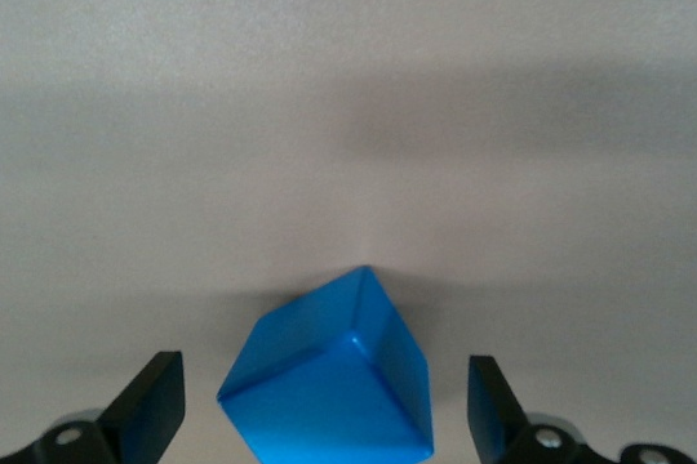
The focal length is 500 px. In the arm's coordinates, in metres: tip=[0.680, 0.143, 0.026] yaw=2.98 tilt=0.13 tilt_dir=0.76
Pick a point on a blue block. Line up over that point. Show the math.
Blue block: pixel (325, 391)
Where the gripper would land: (331, 367)
Gap right in the image ≈ 0.002 m
Gap up in the image ≈ 0.010 m (as if seen from straight overhead; perspective puts the point's pixel below the landing spot)
Image right, in the arm's axes = (cos(yaw), sin(yaw)) = (cos(2.98), sin(2.98)) = (-0.987, 0.161)
Image up, in the arm's axes = (-sin(yaw), cos(yaw)) = (-0.161, -0.987)
Move = gap right · image right + gap up · image up = 0.002 · (-0.987, 0.161) + 0.010 · (-0.161, -0.987) = (-0.004, -0.010) m
Goal = tip + move = (0.680, 0.143) + (-0.004, -0.010) = (0.676, 0.133) m
Length of the move = √((-0.004)² + (-0.010)²) = 0.011 m
Lined up to begin with (within 0.02 m)? 0.011 < 0.02, so yes
